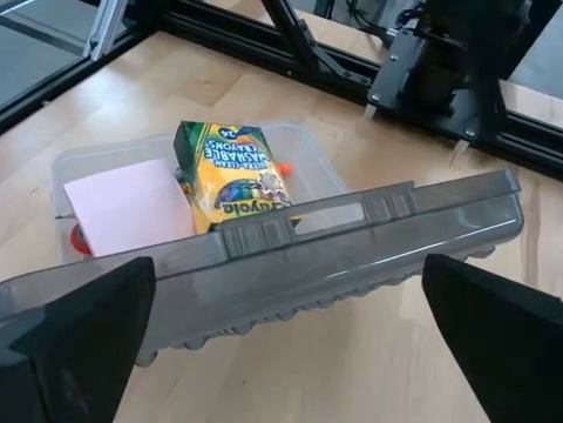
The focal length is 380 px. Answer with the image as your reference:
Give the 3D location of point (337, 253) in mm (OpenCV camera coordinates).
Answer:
(21, 16, 144)

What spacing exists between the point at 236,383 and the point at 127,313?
0.17m

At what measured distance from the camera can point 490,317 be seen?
85 millimetres

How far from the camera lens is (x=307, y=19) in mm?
571

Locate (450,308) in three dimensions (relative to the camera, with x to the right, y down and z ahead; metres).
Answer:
(0.043, 0.025, 0.099)

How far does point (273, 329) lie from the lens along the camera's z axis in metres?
0.27

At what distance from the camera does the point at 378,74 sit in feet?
1.55

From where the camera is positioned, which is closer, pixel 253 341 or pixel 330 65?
pixel 253 341

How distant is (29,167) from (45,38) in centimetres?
172.9

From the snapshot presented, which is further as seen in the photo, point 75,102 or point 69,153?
point 75,102

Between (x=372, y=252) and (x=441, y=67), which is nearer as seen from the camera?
(x=372, y=252)

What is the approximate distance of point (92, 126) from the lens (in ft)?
1.18

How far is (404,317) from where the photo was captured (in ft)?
0.95

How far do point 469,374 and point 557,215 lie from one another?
381mm

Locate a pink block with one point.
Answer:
(127, 207)

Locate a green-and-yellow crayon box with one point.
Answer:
(226, 175)

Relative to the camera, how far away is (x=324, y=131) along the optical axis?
1.360 feet

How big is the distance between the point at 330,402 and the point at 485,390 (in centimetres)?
17.4

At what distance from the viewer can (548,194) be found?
412 millimetres
